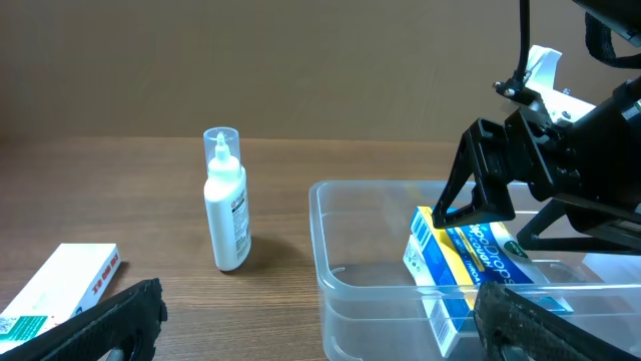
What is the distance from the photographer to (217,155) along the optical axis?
0.280 meters

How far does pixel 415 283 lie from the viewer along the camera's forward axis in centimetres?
32.9

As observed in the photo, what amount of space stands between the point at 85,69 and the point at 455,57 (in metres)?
0.629

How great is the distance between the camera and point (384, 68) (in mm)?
569

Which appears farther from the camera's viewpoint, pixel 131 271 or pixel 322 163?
pixel 322 163

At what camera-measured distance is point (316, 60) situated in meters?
0.554

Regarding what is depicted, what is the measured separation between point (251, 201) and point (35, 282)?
0.759ft

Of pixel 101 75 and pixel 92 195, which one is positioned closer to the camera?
pixel 92 195

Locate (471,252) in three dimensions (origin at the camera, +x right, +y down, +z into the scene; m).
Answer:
(0.119, 0.057, 0.259)

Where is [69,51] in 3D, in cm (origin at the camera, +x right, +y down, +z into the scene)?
(-40.9, -21.0, 52.1)

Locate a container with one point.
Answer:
(373, 323)

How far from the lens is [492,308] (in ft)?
0.284

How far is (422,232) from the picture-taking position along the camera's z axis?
0.292m

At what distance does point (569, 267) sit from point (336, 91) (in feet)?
1.392

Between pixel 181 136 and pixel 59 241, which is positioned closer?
pixel 59 241

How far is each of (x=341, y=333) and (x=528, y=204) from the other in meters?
0.231

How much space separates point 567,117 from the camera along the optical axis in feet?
0.700

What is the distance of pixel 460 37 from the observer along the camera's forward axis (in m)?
0.548
